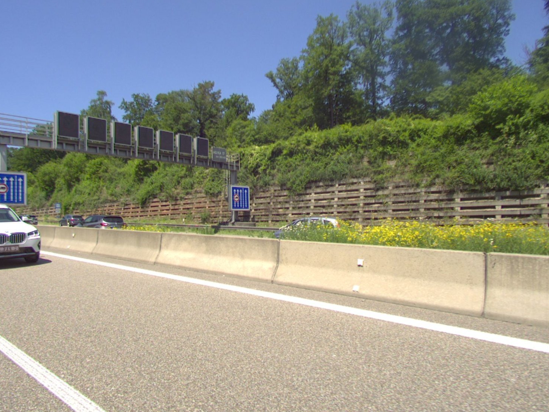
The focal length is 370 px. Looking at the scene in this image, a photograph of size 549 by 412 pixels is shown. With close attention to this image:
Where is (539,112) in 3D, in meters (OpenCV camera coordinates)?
(17.03, -5.83, 24.79)

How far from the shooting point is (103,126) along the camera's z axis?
25600 mm

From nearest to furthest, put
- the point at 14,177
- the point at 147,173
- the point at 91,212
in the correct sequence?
the point at 14,177
the point at 147,173
the point at 91,212

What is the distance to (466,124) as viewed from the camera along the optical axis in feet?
88.7

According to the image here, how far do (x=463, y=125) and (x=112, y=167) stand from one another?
51197 millimetres

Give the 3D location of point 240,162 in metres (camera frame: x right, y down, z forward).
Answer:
(-3.88, -4.69, 41.34)

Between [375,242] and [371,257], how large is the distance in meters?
0.46

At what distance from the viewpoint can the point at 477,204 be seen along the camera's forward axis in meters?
25.8

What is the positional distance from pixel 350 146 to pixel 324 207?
5619 millimetres

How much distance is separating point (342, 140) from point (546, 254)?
29474 millimetres

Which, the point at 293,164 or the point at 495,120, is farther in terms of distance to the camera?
the point at 293,164

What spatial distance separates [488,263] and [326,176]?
2850 centimetres

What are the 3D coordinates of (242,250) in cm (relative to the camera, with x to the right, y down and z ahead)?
(-69, 91, 782)

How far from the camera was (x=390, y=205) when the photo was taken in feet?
97.1

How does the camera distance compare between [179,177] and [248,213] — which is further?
[179,177]

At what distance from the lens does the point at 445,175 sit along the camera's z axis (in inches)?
1071

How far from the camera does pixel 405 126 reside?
29921 mm

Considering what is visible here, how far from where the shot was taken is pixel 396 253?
231 inches

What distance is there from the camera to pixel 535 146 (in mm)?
24411

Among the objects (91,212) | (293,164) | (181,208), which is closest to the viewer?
(293,164)

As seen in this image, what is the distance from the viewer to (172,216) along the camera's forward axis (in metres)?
46.7

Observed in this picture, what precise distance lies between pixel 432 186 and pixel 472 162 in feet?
9.84

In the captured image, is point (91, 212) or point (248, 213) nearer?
point (248, 213)
